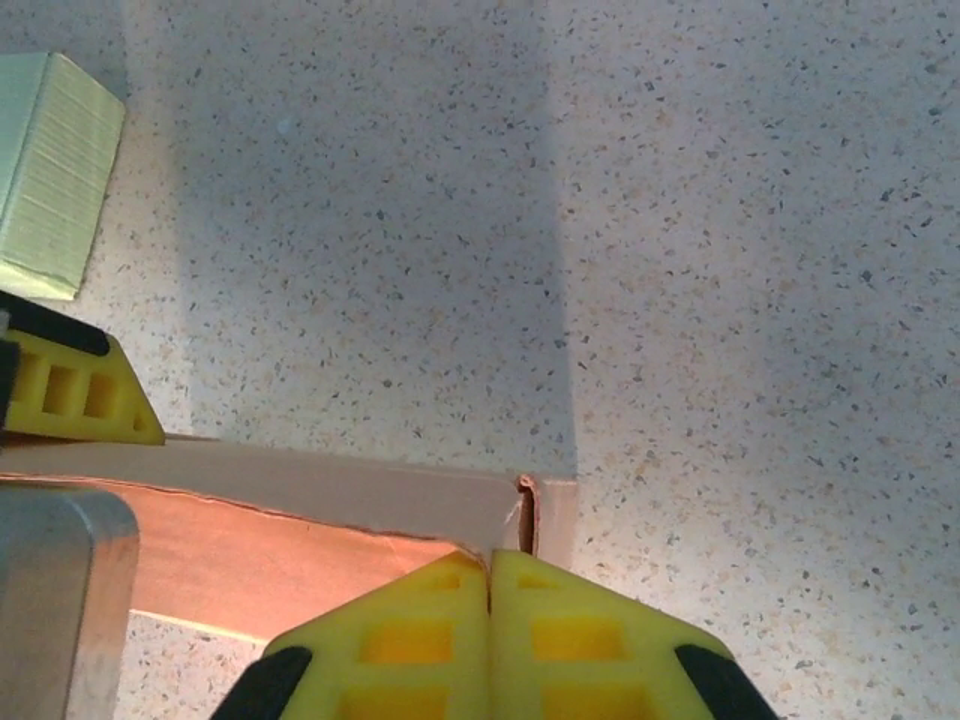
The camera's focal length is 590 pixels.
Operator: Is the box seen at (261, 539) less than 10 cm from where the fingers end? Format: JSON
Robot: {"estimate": true}
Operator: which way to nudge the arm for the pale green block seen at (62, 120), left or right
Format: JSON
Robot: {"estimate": "left"}
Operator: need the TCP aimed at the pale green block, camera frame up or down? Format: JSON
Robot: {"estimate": "up"}
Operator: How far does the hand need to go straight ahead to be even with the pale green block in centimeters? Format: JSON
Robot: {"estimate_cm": 22.0}
